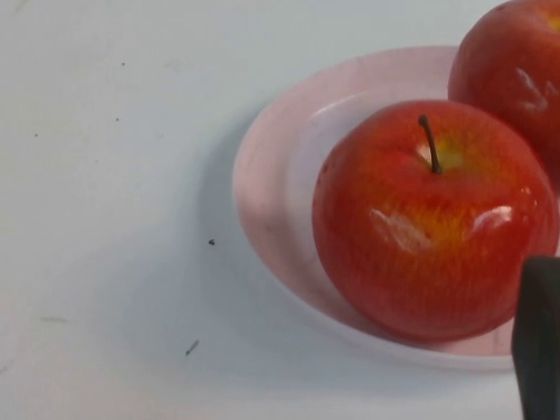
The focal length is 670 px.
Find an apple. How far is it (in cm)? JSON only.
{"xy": [435, 202], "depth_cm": 18.8}
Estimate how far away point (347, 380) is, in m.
0.228
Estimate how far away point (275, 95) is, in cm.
35.4
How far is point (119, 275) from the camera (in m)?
0.269
